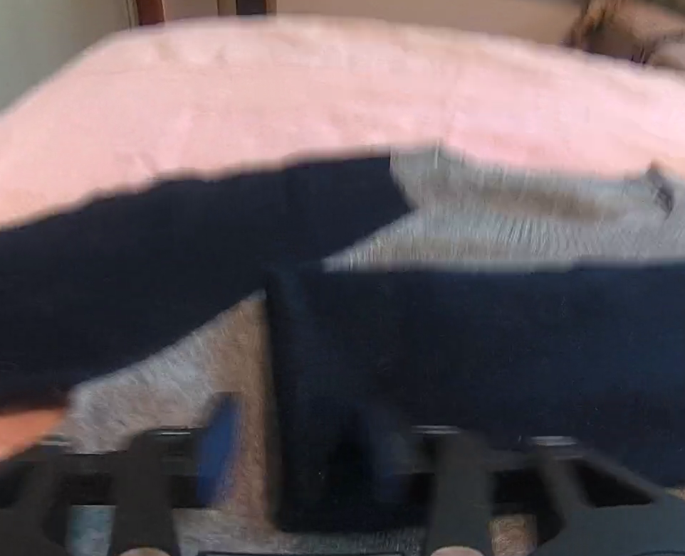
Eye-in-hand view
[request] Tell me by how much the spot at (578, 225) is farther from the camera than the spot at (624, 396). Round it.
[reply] I'd say 0.09 m.
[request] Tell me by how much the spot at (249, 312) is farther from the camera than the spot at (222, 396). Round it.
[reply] I'd say 0.03 m.
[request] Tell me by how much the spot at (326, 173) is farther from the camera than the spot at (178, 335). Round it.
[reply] I'd say 0.09 m.
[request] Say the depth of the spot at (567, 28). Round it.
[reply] Approximately 1.16 m.
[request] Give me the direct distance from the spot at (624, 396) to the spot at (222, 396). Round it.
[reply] 0.14 m or so.
